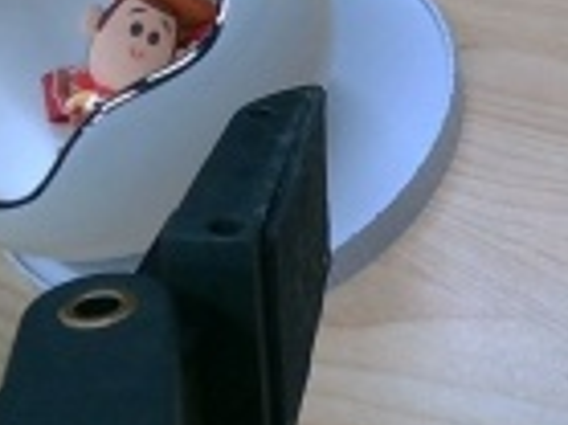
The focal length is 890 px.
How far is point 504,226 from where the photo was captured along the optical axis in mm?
264

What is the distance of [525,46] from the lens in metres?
0.304

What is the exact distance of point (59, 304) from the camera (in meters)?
0.074

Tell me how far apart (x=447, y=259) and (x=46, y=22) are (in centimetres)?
15.9

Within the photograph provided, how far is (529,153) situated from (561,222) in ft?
0.096

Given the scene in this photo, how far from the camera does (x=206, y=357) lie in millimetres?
79

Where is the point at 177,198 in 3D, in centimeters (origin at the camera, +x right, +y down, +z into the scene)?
(-2.5, -0.4, 22.9)

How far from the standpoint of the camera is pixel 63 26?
0.315 m

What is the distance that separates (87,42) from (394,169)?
115 mm

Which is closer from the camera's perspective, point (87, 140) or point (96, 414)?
point (96, 414)

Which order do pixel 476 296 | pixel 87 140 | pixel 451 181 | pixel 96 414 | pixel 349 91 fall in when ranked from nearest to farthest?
pixel 96 414, pixel 87 140, pixel 476 296, pixel 451 181, pixel 349 91

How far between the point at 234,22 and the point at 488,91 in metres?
0.117

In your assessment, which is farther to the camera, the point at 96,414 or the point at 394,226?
the point at 394,226

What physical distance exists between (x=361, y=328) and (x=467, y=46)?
116 mm

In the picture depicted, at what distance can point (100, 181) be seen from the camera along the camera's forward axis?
0.220m

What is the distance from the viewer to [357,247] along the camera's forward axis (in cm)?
26.5

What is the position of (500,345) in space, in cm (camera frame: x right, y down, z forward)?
(6.0, 3.7, 24.2)

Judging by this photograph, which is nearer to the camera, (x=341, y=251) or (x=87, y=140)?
(x=87, y=140)

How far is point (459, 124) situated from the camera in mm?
291

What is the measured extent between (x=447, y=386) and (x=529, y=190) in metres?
0.068

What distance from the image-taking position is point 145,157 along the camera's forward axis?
21.8 cm

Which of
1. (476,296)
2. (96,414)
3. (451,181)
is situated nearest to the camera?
(96,414)

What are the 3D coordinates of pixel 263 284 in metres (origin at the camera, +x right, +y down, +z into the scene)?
(-0.001, 0.006, 0.079)
